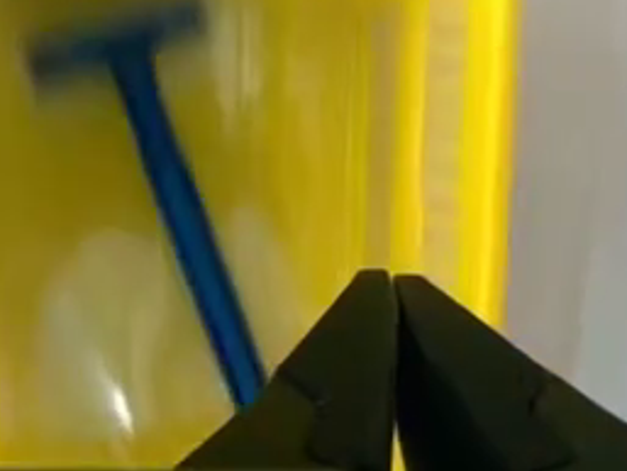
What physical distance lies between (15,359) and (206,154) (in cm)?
6.5

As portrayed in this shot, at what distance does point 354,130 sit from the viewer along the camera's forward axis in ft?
0.63

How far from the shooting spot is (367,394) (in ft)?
0.24

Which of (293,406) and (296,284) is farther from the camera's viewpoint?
(296,284)

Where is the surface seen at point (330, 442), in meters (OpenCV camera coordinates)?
(0.001, 0.016, 0.064)

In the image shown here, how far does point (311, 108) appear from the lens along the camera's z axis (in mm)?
190

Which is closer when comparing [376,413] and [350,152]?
[376,413]

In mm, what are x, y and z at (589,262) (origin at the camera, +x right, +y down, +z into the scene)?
(78, 8, 225)

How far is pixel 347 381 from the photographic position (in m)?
0.07

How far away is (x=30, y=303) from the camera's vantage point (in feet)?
0.60

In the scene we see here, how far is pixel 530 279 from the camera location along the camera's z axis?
0.22 m

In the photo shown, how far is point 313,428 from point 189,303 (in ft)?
0.43

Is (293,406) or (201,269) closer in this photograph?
(293,406)

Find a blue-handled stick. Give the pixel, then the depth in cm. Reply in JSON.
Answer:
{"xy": [171, 218], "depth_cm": 18.2}

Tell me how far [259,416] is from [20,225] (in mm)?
128

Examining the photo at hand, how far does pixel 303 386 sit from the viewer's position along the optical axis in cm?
7.3

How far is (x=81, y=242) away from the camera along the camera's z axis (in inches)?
7.25

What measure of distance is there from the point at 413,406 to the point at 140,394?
0.12 meters
